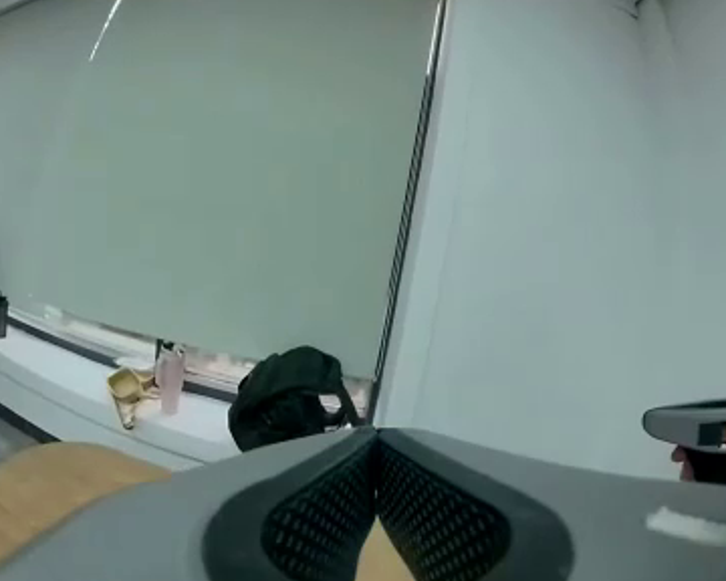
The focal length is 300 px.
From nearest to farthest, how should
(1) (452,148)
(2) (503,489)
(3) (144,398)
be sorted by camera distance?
1. (2) (503,489)
2. (1) (452,148)
3. (3) (144,398)

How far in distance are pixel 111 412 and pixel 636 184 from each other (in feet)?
7.196

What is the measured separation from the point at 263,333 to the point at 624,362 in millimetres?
1412

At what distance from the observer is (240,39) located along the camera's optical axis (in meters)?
1.036

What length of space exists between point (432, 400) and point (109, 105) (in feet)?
6.032

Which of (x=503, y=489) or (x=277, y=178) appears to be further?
(x=277, y=178)

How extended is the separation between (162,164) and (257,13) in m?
0.799

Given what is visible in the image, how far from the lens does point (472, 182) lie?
91.1 centimetres

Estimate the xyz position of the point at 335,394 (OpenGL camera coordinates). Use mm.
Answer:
(-88, -336, -955)

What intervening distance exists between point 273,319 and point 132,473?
0.685m

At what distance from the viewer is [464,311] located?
93.1 centimetres

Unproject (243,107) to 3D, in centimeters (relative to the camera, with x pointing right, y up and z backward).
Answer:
(-48.2, 72.8, -106.4)

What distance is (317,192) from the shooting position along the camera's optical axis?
1.107m

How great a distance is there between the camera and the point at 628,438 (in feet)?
3.166

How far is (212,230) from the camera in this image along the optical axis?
1.098m

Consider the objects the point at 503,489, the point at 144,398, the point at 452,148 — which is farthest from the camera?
the point at 144,398

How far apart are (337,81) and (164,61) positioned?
32.16 inches

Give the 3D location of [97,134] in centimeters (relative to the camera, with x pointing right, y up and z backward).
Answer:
(-121.4, 70.6, -103.9)

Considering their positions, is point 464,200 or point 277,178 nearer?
point 464,200

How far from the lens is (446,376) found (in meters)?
0.940

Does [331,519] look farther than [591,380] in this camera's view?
No

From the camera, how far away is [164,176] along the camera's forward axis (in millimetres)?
1071

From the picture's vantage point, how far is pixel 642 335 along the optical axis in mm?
953
